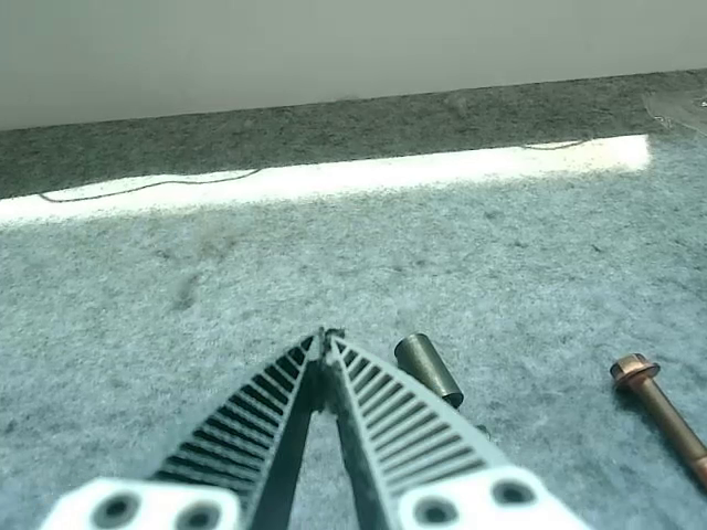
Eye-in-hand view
Question: Estimate depth: the spot at (144, 251). Give it in cm. No need to be exact. Just the number.
Answer: 31

Question: Which is the closer of the two, the spot at (533, 349) or the spot at (591, 441)?
Answer: spot at (591, 441)

Question: If I'm looking through this camera, how far away is the spot at (214, 340) in cm? No need to be exact. Just the number.
Answer: 25

